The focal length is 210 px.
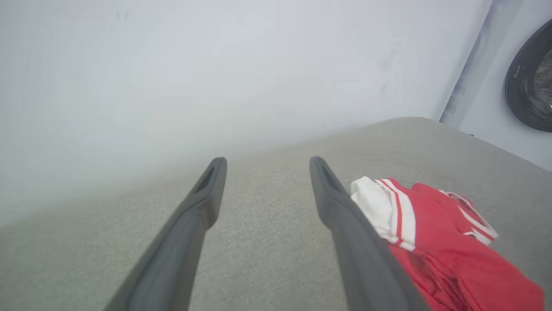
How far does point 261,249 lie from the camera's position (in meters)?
0.249

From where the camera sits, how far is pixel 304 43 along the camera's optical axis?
536 millimetres

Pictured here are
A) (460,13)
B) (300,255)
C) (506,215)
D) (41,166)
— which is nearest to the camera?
(300,255)

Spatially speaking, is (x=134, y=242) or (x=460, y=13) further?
(x=460, y=13)

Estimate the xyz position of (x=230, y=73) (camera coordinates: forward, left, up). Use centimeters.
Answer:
(49.0, 10.6, 17.5)

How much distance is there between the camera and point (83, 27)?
1.117 ft

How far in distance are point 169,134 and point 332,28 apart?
493 mm

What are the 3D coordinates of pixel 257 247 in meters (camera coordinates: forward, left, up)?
(0.252, 0.022, -0.119)

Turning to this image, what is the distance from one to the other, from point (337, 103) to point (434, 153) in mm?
326

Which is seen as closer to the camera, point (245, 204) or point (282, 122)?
point (245, 204)

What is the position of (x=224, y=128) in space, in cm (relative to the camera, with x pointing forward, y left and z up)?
(55.0, 13.4, 5.3)

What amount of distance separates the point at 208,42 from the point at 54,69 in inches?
10.93

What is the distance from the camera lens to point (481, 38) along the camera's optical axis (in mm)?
843

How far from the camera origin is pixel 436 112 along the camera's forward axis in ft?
3.305

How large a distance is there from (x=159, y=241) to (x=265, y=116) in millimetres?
539

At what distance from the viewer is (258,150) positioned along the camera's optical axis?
24.87 inches

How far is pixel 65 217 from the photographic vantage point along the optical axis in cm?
29.9

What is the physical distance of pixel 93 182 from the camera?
1.546 feet

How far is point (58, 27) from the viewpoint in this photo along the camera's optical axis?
32.5cm

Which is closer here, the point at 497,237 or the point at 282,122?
the point at 497,237

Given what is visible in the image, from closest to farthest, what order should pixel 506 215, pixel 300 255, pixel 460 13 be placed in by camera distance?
pixel 300 255 < pixel 506 215 < pixel 460 13

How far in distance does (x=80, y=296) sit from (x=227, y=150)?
417mm

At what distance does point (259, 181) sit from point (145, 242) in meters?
0.178
